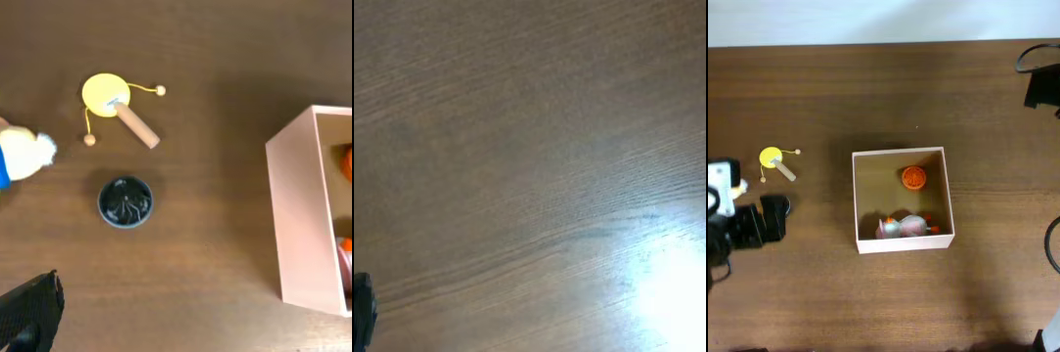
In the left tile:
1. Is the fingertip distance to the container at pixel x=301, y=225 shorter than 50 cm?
Yep
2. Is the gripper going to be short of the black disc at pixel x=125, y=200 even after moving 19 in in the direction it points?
Nope
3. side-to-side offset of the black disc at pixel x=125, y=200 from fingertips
8.5 cm left
